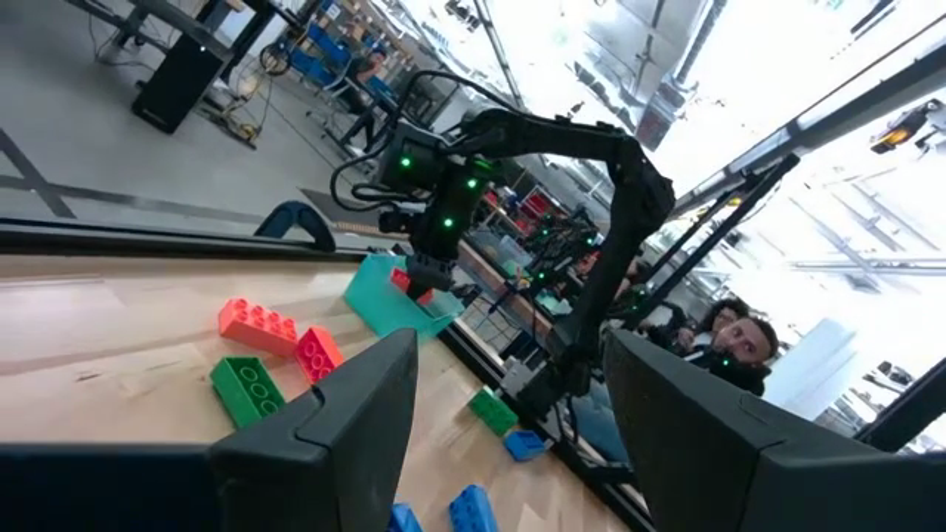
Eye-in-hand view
If a robot misplaced the blue block seen at x=470, y=510 onto the green block seen at x=244, y=386's location, which direction in the image fixes it, right or left?
Right
If this shot were printed on clear film and looked at from the front, would the blue block seen at x=470, y=510 appear on the right or left of the green block seen at x=244, y=386?
Right
